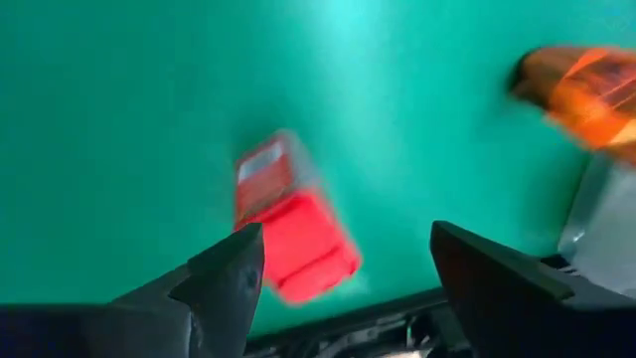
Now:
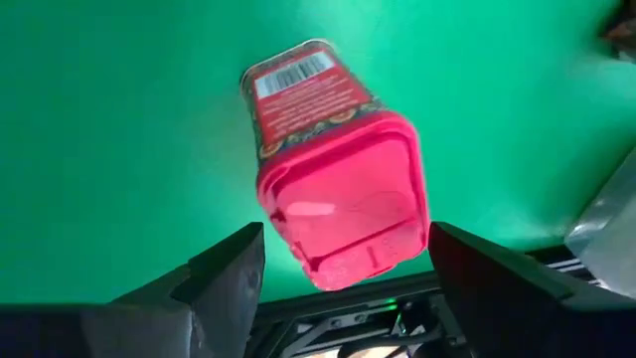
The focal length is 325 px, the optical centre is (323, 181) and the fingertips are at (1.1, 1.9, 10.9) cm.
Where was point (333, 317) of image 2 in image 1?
[348, 334]
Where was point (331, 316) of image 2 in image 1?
[346, 334]
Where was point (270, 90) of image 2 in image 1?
[246, 174]
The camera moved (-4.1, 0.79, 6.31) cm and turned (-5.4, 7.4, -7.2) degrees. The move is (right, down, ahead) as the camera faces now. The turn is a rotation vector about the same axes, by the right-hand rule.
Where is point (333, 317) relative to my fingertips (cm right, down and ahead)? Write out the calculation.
In image 1: (348, 334)
Lens distortion: small
Corrected for the turn = (348, 334) rotated by (5.4, -7.4, 7.2) degrees = (289, 298)
Parallax in x = 289 - 333 = -44 px
Pixels from centre = 289 - 323 = -34 px
Depth = (focal length · move right - pixels from centre · move ahead) / parallax = (325 · (-4.1) - (-34) · 6.31) / (-44) = (-1332.5 - (-214.54)) / (-44) = -1117.96 / (-44) = 25.4 cm
Right of the camera = (x - centre x) · depth / focal length = (333 - 323) · 25.4 / 325 = 0.8 cm
Down from the camera = (y - centre y) · depth / focal length = (317 - 181) · 25.4 / 325 = 10.6 cm
Offset = (right, down, depth) - fingertips = (0.8, 10.6, 25.4) - (1.1, 1.9, 10.9) = (-0.3, 8.7, 14.5) cm
Between the fingers? no
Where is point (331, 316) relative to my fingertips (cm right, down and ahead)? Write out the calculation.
In image 1: (346, 334)
Lens distortion: small
Corrected for the turn = (346, 334) rotated by (5.4, -7.4, 7.2) degrees = (287, 297)
Parallax in x = 287 - 331 = -44 px
Pixels from centre = 287 - 323 = -36 px
Depth = (focal length · move right - pixels from centre · move ahead) / parallax = (325 · (-4.1) - (-36) · 6.31) / (-44) = (-1332.5 - (-227.16)) / (-44) = -1105.34 / (-44) = 25.1 cm
Right of the camera = (x - centre x) · depth / focal length = (331 - 323) · 25.1 / 325 = 0.6 cm
Down from the camera = (y - centre y) · depth / focal length = (316 - 181) · 25.1 / 325 = 10.4 cm
Offset = (right, down, depth) - fingertips = (0.6, 10.4, 25.1) - (1.1, 1.9, 10.9) = (-0.5, 8.5, 14.2) cm
Between the fingers? no
